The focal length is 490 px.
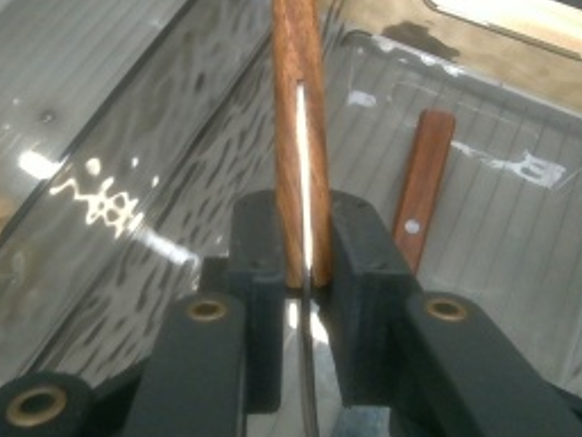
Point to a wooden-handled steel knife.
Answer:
[297,96]

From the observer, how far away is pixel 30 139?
0.769 ft

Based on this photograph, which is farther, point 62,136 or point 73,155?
point 62,136

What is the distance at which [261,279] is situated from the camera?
2.87 inches

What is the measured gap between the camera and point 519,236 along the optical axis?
223 millimetres

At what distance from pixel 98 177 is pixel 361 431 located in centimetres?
13.2

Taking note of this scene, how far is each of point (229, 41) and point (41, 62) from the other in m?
0.11

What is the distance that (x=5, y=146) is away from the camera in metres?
0.23

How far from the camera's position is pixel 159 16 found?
0.877ft

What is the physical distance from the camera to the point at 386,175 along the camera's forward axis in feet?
0.77

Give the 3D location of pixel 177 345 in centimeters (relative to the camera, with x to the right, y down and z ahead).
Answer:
(-1.4, 1.6, 6.1)

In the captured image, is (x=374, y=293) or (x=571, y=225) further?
(x=571, y=225)

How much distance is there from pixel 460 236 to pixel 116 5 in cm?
22.2

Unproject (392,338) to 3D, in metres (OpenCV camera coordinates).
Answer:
(0.015, 0.018, 0.076)

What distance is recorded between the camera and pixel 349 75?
0.26 meters

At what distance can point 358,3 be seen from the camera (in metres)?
0.25

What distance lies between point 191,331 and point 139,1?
0.26 m

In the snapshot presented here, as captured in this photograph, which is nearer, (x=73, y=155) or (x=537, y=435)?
(x=537, y=435)
